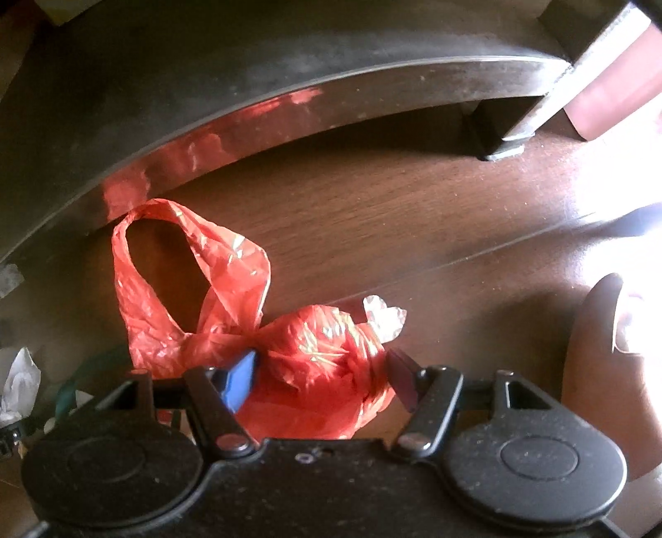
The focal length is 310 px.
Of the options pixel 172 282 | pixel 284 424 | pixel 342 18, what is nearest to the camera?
pixel 342 18

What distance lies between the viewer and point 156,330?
134mm

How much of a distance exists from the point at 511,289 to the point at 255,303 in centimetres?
16.7

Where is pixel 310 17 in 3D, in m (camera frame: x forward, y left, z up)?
(0.072, 0.005, 0.086)

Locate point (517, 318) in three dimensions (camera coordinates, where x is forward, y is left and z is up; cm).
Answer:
(18.4, -13.3, -2.5)

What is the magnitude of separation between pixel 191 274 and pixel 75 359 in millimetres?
140

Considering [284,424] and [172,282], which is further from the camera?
[172,282]

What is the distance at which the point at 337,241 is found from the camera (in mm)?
191

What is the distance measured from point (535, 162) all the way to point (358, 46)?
0.609 ft

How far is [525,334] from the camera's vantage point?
0.18 m

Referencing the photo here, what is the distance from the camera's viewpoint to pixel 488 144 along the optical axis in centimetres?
17.3

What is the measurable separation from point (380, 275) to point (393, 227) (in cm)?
3.2

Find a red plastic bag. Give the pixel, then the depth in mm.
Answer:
(317, 364), 123 mm

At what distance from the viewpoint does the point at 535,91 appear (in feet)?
0.32

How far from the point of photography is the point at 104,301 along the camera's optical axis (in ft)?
0.61

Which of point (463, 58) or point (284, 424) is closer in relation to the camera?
point (463, 58)

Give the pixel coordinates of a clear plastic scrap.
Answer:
(385,317)

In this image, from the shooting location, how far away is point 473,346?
0.18m

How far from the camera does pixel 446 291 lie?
18.5 centimetres
